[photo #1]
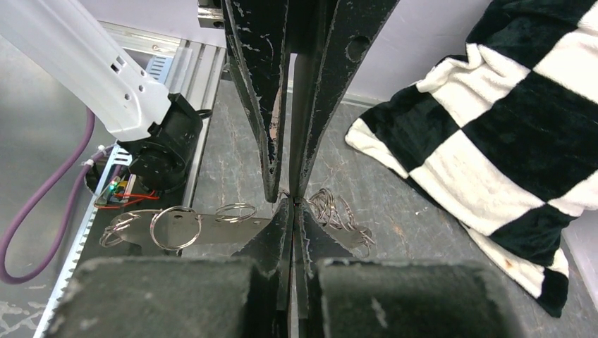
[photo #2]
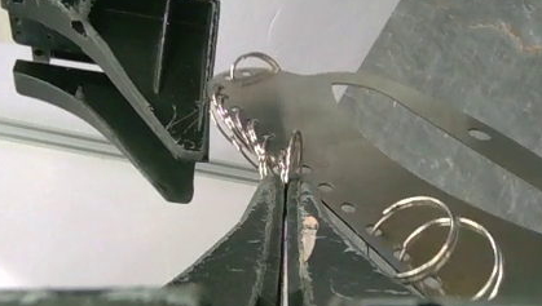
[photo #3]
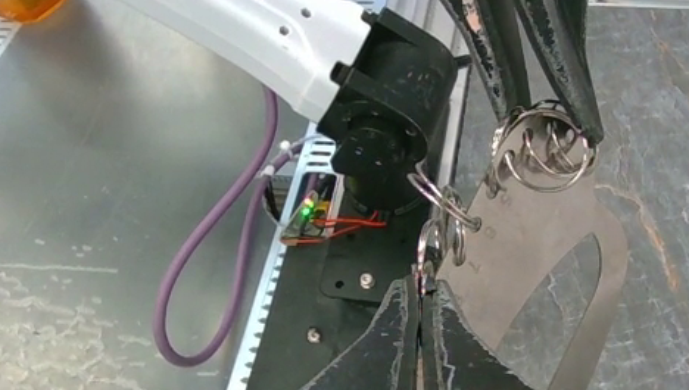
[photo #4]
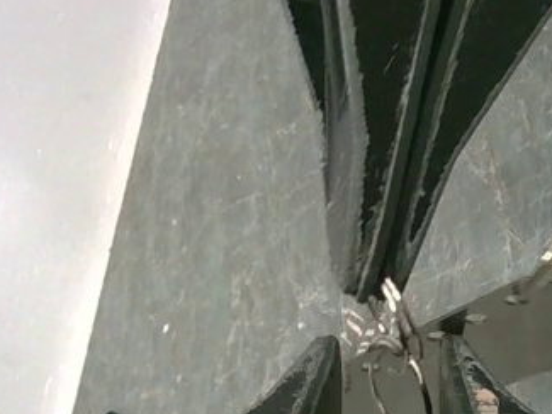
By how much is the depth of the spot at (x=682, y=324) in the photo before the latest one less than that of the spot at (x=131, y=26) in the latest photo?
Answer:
45.1 cm
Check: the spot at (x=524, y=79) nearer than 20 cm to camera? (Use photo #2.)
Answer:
no
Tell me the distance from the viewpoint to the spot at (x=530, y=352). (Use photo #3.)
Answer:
41.1 cm
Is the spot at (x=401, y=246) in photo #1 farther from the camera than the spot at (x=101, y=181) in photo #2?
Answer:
no
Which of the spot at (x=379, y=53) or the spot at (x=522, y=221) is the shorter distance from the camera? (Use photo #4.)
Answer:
the spot at (x=379, y=53)
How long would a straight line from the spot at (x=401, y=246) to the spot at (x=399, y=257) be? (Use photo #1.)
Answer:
2.0 cm
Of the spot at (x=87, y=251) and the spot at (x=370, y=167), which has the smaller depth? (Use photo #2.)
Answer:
the spot at (x=370, y=167)
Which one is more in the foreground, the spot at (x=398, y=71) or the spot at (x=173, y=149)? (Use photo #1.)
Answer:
the spot at (x=173, y=149)
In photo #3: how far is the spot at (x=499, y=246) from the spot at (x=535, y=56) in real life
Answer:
5.2 cm
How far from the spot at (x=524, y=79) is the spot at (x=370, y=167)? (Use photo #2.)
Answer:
50.4 cm
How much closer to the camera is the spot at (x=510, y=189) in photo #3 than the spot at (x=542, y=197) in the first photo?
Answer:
27.1 cm
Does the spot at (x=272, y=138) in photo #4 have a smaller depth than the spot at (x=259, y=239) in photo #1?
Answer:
no
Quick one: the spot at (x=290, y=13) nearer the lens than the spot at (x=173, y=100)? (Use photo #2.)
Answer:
no
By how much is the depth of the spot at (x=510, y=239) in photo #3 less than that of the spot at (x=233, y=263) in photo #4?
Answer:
38.4 cm
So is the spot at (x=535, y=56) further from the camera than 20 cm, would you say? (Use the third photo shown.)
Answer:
no
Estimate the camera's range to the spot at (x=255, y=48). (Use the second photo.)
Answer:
96.9 cm
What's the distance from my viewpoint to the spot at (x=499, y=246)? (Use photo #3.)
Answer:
17.3 cm
